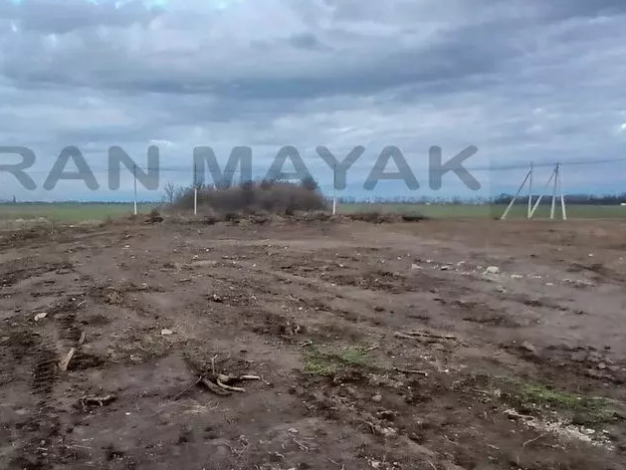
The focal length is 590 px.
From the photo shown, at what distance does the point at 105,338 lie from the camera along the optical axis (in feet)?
14.8

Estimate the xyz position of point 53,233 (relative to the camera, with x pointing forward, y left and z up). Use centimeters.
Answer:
(1317, 611, 4)

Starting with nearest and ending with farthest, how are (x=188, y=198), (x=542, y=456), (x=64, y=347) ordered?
1. (x=542, y=456)
2. (x=64, y=347)
3. (x=188, y=198)

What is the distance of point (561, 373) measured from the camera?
4.26 m

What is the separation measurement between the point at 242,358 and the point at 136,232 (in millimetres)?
9856

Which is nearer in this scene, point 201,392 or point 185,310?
point 201,392

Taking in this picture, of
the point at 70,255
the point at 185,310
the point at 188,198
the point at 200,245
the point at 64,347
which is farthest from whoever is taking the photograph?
the point at 188,198

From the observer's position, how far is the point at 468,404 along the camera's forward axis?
362 centimetres

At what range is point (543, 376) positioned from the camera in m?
4.17

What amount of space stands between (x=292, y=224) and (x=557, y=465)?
1261 cm

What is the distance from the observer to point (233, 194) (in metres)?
19.7

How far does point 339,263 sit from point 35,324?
178 inches

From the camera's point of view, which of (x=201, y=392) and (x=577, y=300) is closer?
(x=201, y=392)

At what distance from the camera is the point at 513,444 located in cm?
315

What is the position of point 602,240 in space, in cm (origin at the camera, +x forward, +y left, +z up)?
(1139, -516, -12)

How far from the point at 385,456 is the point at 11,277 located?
18.8 feet

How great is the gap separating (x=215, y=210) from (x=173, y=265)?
10.9 m

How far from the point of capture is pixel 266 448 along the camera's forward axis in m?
2.94

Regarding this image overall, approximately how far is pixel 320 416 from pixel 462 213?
1691cm

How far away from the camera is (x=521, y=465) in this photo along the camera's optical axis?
2.95m

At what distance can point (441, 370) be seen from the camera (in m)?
4.16

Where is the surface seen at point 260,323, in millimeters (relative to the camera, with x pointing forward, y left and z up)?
(5146, 474, -781)

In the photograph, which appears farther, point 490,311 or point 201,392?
point 490,311
